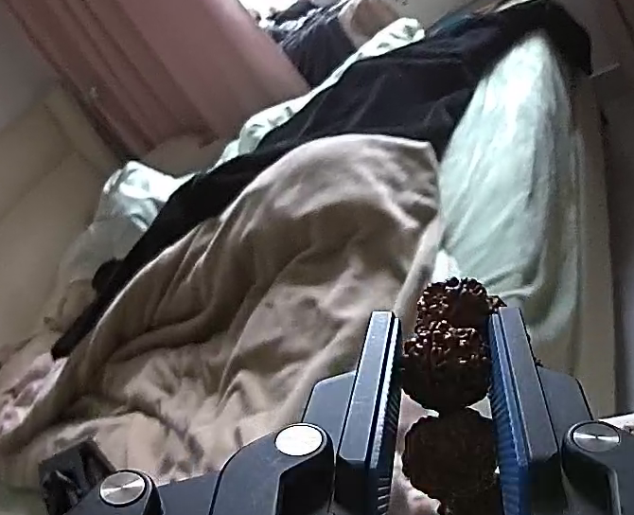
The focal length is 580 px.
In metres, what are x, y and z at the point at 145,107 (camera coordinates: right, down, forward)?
(-0.708, -0.574, 2.228)

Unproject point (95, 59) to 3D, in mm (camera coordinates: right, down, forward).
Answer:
(-913, -742, 2113)

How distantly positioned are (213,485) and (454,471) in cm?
4.8

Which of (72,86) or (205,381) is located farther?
(72,86)

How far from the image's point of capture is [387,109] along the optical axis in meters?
1.132

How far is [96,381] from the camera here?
0.963m

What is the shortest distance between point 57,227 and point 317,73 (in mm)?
1224

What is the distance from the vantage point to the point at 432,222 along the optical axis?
0.758 meters

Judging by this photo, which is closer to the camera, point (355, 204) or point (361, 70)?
point (355, 204)

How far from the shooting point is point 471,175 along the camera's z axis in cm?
85.9

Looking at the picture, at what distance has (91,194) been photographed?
2.375m

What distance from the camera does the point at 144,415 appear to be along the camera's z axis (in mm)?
811

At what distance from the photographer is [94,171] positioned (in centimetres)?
242.2

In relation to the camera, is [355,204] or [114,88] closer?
[355,204]

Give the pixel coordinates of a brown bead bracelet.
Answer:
(447, 364)

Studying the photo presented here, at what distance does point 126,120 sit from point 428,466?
2403mm

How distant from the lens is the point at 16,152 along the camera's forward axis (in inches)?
85.78

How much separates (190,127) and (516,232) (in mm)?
1745
